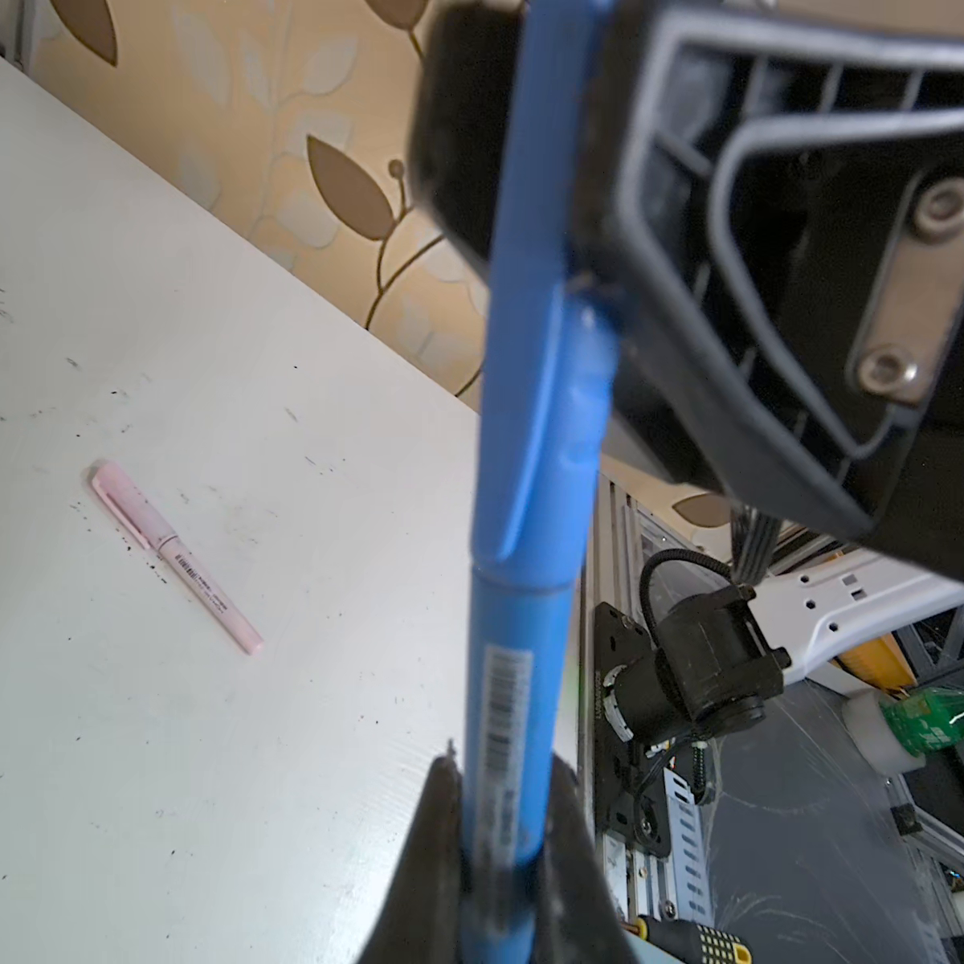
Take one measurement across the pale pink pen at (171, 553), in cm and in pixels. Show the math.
Actual size ≈ 13.8 cm
Edges: (96, 466), (256, 651)
Size in pixels = sqrt((256 - 96)^2 + (651 - 466)^2) = 245 px
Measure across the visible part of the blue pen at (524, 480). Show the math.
Actual size ≈ 1.2 cm
Edges: (478, 478), (595, 485)
Size in pixels = sqrt((595 - 478)^2 + (485 - 478)^2) = 117 px
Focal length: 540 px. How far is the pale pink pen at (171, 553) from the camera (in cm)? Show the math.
Distance = focal length * actual size / size in pixels = 540 * 13.8 / 245 = 30.4 cm
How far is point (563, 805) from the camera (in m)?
0.079
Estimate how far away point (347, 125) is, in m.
0.531
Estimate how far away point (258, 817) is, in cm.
27.3
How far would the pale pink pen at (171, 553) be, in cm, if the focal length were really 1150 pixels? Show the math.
Distance = focal length * actual size / size in pixels = 1150 * 13.8 / 245 = 64.8 cm
